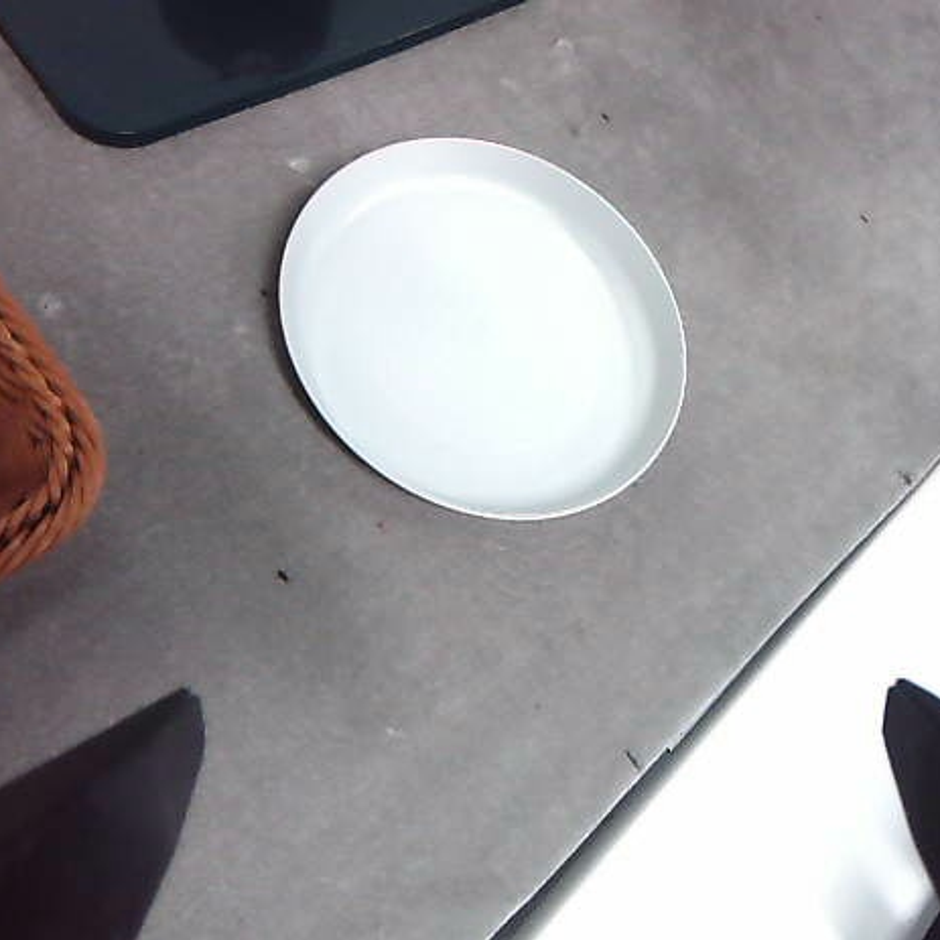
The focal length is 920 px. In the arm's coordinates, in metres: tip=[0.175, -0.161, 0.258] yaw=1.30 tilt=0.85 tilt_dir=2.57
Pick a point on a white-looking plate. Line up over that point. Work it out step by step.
White-looking plate: pixel (484, 336)
Spot straight below the gripper: (344, 847)
Error right in the image: about 0.043 m
Error up in the image: about 0.218 m
Image right, in the arm's axes = (cos(yaw), sin(yaw)) = (cos(1.30), sin(1.30)) = (0.267, 0.964)
Image up, in the arm's axes = (-sin(yaw), cos(yaw)) = (-0.964, 0.267)
Move = error right * image right + error up * image up = 0.043 * (0.267, 0.964) + 0.218 * (-0.964, 0.267) = (-0.199, 0.100) m
Target = tip + move = (0.175, -0.161) + (-0.199, 0.100) = (-0.024, -0.061) m
Distance to move = sqrt((-0.199)^2 + 0.100^2) = 0.223 m
Lined up before moving (within 0.02 m)? 0.223 >= 0.02, so no
